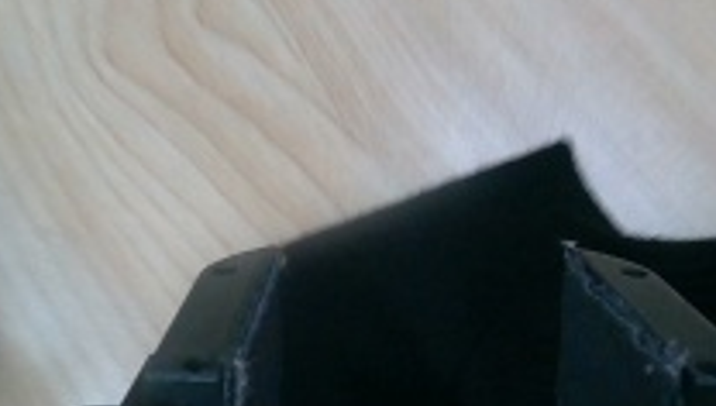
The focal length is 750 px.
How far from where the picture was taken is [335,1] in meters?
0.192

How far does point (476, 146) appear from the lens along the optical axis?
0.168 meters

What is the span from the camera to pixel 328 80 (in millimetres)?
180

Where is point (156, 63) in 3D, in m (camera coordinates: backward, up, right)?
(-0.187, 0.034, -0.050)

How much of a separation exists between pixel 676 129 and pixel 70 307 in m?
0.136

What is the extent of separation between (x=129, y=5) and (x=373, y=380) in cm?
12.6

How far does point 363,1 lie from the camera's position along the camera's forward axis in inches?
7.53

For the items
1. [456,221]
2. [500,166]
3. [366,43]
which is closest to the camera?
[456,221]

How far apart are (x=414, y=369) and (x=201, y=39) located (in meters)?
0.108

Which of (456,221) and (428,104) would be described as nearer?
(456,221)

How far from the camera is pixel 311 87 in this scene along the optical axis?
0.589 ft

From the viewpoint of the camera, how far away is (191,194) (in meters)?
0.168

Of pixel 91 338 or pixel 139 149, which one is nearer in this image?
pixel 91 338

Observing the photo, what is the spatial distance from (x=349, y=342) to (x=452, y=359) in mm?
19

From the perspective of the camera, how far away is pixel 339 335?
131 millimetres

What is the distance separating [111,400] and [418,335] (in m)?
0.064

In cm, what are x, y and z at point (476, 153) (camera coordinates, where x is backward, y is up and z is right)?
(-16.7, 1.1, 2.6)

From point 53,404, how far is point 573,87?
0.131 meters

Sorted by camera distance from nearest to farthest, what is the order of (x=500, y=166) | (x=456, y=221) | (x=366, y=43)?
(x=456, y=221) < (x=500, y=166) < (x=366, y=43)

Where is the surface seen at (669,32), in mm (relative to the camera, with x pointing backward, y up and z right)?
(-178, 39, 72)

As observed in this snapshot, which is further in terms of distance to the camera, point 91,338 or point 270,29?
point 270,29

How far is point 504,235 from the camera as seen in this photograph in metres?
0.133

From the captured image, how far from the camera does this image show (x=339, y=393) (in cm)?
12.4
